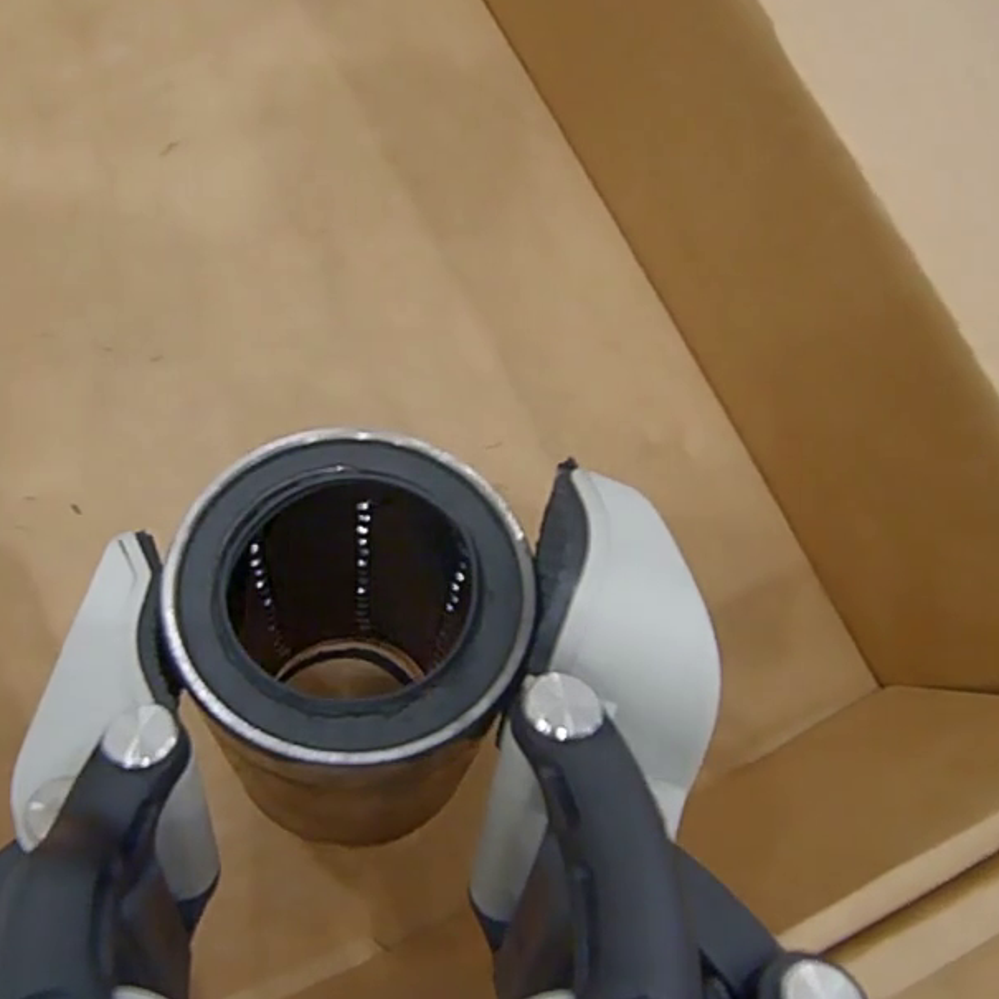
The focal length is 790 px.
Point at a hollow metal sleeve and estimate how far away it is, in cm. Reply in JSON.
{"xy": [349, 719], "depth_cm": 10.0}
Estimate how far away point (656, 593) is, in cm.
10.1
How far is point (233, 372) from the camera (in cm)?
19.2
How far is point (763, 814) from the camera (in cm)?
14.9
